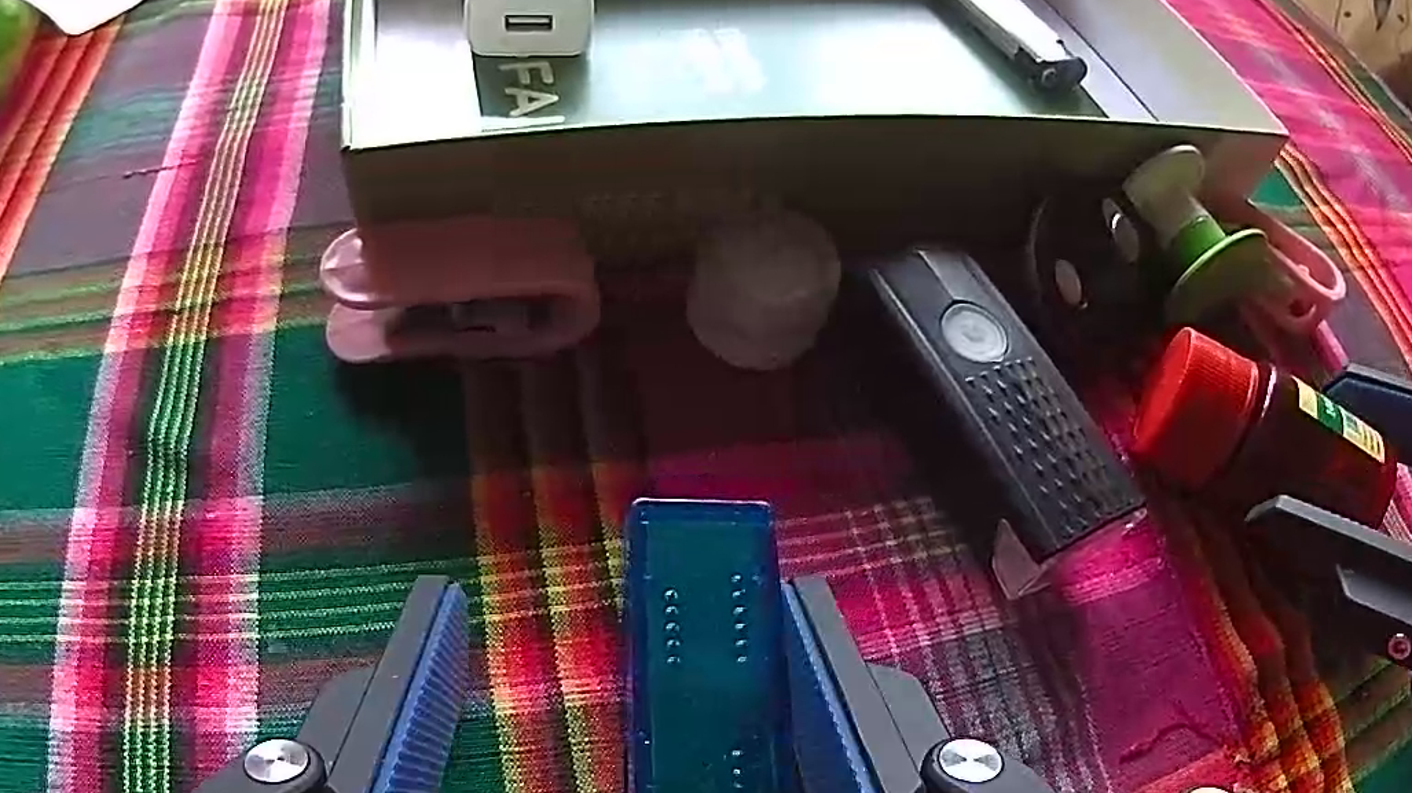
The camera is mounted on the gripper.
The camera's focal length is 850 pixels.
Suppose scene points in front of the lens get negative z values. Which object's z is the maximum of the two, the black remote or the white charger? Answer: The black remote
If objects were handed over in order from the top of the image to the bottom, which of the white charger or the pink clip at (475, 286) would be handed over first? Answer: The white charger
To slide the black remote until it touches the white charger, which way, left or right, must the black remote be pushed as seen in the image? Answer: Left
Which statement about distance from the camera is true: the white charger is nearer or the black remote is nearer? Answer: The black remote is nearer
From the camera's view, would pushing the pink clip on its left side make it slide toward the black remote? Answer: Yes
With y growing downward, would a filter keeping objects whose y is smaller than the y of the pink clip keep the black remote? Answer: No
